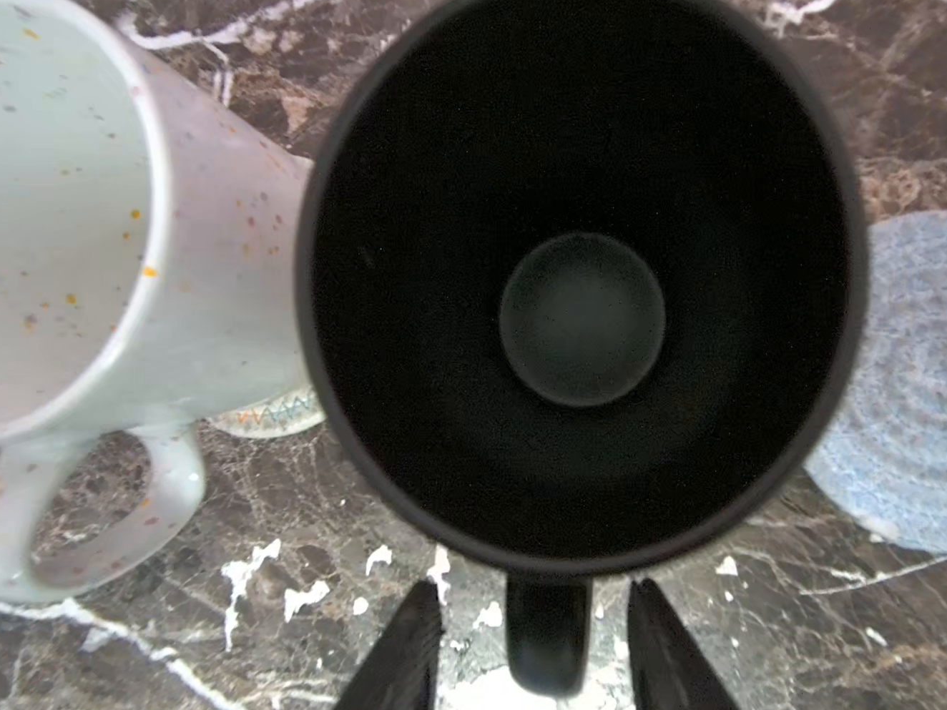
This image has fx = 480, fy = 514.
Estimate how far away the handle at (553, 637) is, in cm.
8.7
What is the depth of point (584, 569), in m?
0.07
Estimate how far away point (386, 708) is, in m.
0.06
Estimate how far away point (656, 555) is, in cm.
7.0
